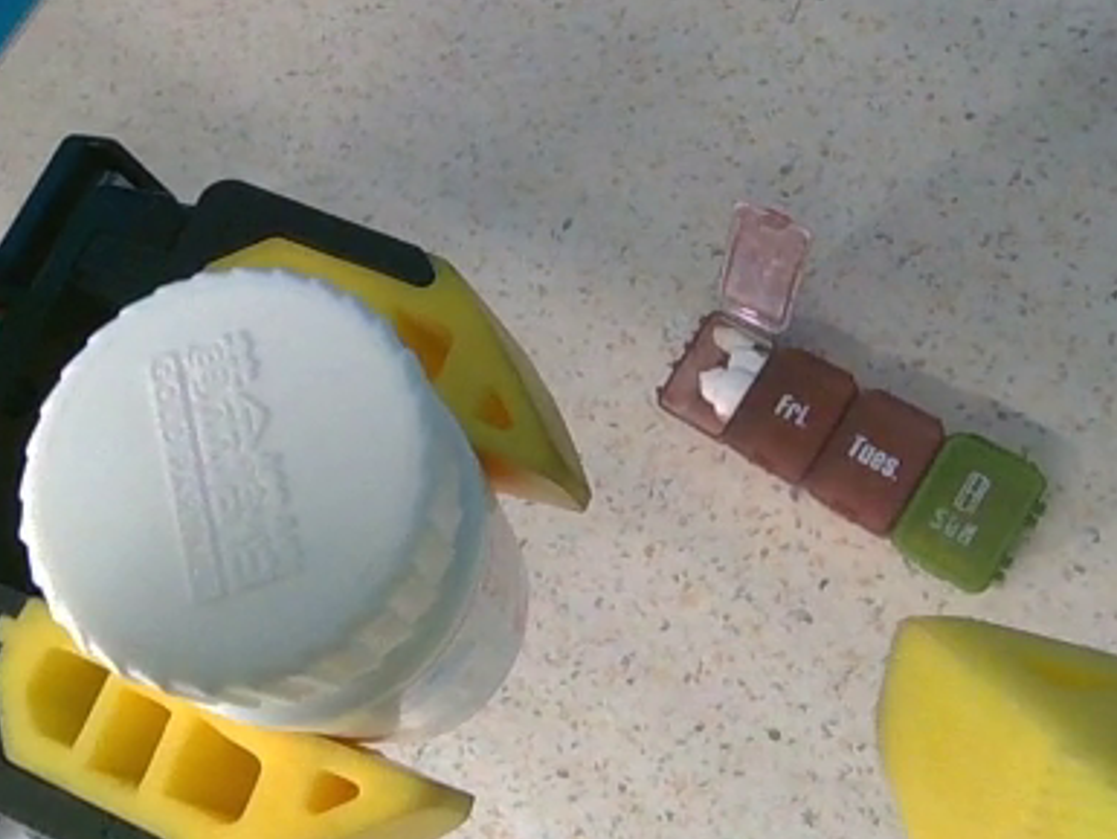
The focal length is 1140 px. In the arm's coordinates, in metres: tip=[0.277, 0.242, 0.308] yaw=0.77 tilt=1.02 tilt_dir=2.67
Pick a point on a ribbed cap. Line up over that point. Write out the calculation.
Ribbed cap: pixel (259, 492)
Where the gripper would land: (894, 787)
Gap right in the picture ≈ -0.014 m
Gap up in the picture ≈ 0.016 m
Picture right, in the arm's axes = (cos(yaw), sin(yaw)) = (cos(0.77), sin(0.77)) = (0.718, 0.696)
Picture up, in the arm's axes = (-sin(yaw), cos(yaw)) = (-0.696, 0.718)
Move = gap right × picture right + gap up × picture up = -0.014 × (0.718, 0.696) + 0.016 × (-0.696, 0.718) = (-0.021, 0.002) m
Goal = tip + move = (0.277, 0.242) + (-0.021, 0.002) = (0.256, 0.244) m
Length of the move = √((-0.021)² + 0.002²) = 0.021 m
Lined up before moving (within 0.02 m)? 0.021 ≥ 0.02, so no
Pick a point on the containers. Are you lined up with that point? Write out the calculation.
Containers: pixel (857, 442)
Where the gripper would land: (894, 787)
Gap right in the picture ≈ 0.010 m (measured parallel to the ground, though from here the point appears left of the landing spot)
Gap up in the picture ≈ 0.095 m
Picture right, in the arm's axes = (cos(yaw), sin(yaw)) = (cos(0.77), sin(0.77)) = (0.718, 0.696)
Picture up, in the arm's axes = (-sin(yaw), cos(yaw)) = (-0.696, 0.718)
Move = gap right × picture right + gap up × picture up = 0.010 × (0.718, 0.696) + 0.095 × (-0.696, 0.718) = (-0.059, 0.075) m
Goal = tip + move = (0.277, 0.242) + (-0.059, 0.075) = (0.218, 0.317) m
Length of the move = √((-0.059)² + 0.075²) = 0.095 m
Lined up (within 0.02 m)? 0.095 ≥ 0.02, so no
